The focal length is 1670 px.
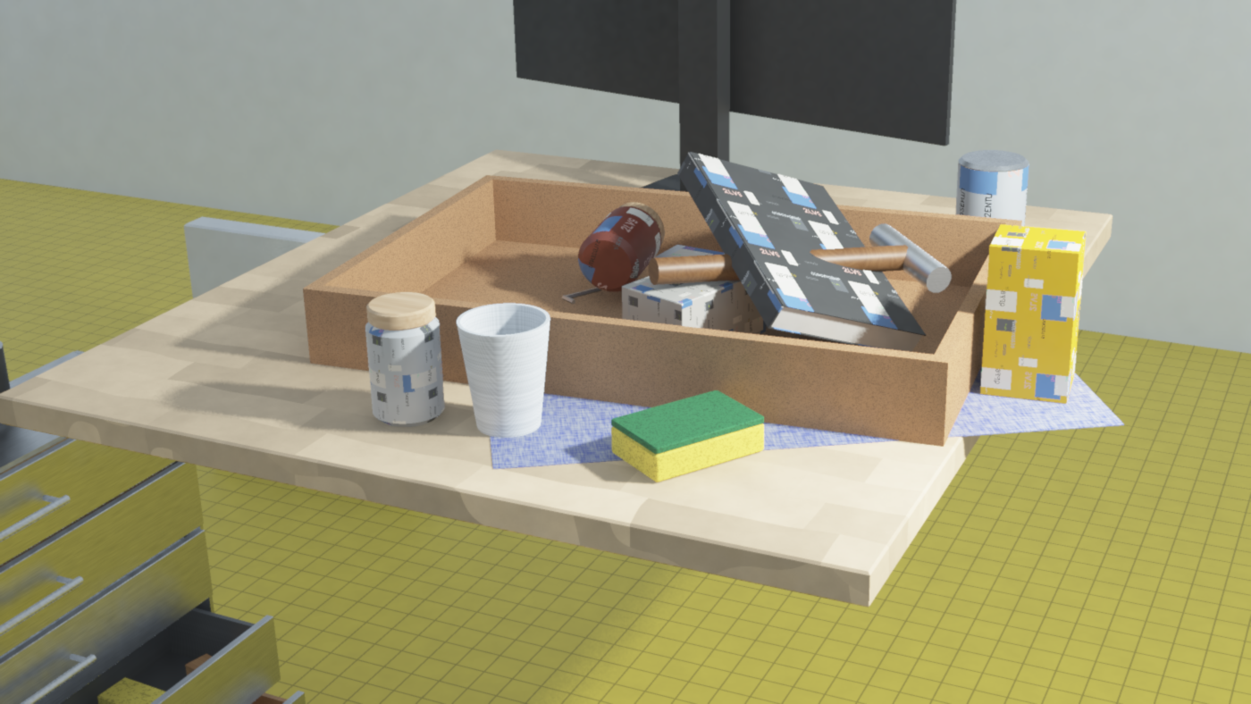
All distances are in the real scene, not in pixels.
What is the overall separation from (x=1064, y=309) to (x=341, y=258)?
82.6cm

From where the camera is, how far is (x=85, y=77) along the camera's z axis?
541.6cm

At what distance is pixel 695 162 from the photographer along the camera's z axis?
1613 millimetres

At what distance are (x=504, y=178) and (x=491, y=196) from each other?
0.025 metres

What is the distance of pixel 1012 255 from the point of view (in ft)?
4.642

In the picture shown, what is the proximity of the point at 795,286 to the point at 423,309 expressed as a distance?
0.336 meters

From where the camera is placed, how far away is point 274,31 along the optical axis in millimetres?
5009

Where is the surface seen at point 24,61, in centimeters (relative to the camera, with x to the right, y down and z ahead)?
(-198.8, -96.2, 551.2)

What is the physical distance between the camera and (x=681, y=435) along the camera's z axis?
4.365 feet

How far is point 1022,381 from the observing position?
4.765ft

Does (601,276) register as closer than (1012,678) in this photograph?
Yes

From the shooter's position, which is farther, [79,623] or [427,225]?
[79,623]

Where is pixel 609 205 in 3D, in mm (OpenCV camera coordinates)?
(-17, -161, 1837)

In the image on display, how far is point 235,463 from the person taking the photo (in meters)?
1.418

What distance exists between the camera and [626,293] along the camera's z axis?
5.040 ft

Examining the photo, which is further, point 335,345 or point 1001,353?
point 335,345

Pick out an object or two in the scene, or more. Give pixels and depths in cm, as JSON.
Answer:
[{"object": "cup", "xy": [506, 365], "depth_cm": 137.6}, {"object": "box", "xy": [1032, 313], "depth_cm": 142.7}]

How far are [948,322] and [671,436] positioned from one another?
1.385ft
